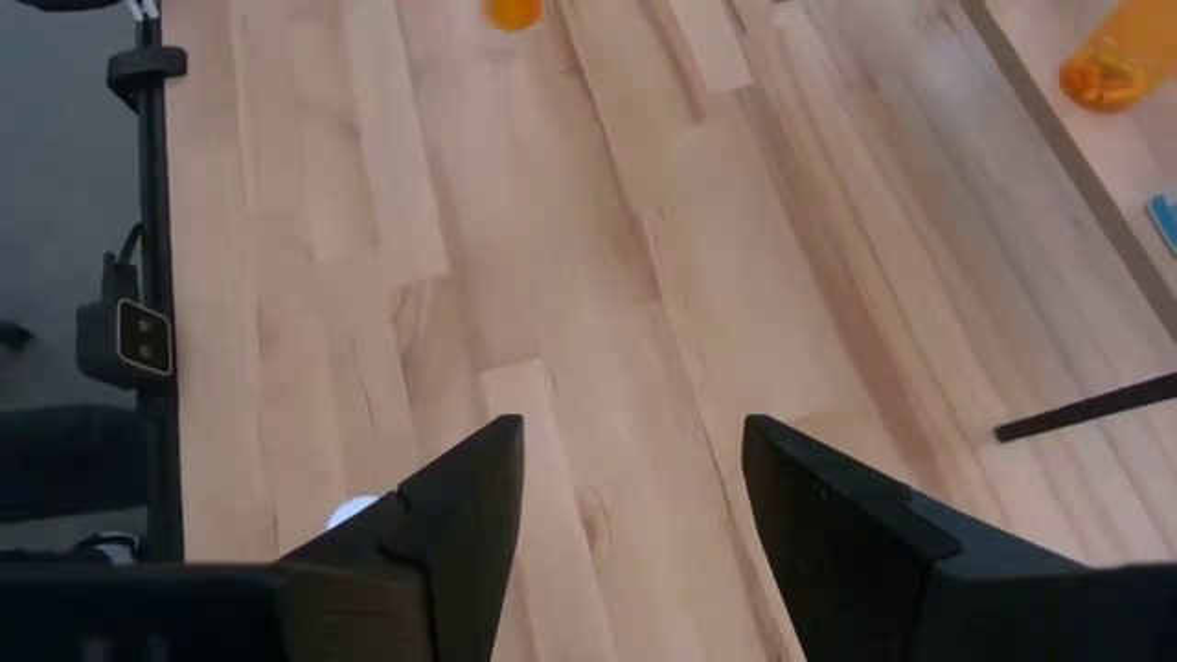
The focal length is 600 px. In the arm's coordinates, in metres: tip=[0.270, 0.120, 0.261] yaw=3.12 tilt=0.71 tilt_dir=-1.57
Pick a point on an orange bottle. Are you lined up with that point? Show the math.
Orange bottle: pixel (1122, 65)
Where the gripper would land, going straight down: (610, 520)
Gap right in the picture ≈ 0.240 m
Gap up in the picture ≈ 0.196 m
Picture right, in the arm's axes = (cos(yaw), sin(yaw)) = (cos(3.12), sin(3.12)) = (-1.000, 0.022)
Picture up, in the arm's axes = (-sin(yaw), cos(yaw)) = (-0.022, -1.000)
Move = gap right × picture right + gap up × picture up = 0.240 × (-1.000, 0.022) + 0.196 × (-0.022, -1.000) = (-0.244, -0.191) m
New position = tip + move = (0.270, 0.120) + (-0.244, -0.191) = (0.026, -0.071) m
Length of the move = √((-0.244)² + (-0.191)²) = 0.310 m
Lined up (within 0.02 m)? 0.310 ≥ 0.02, so no
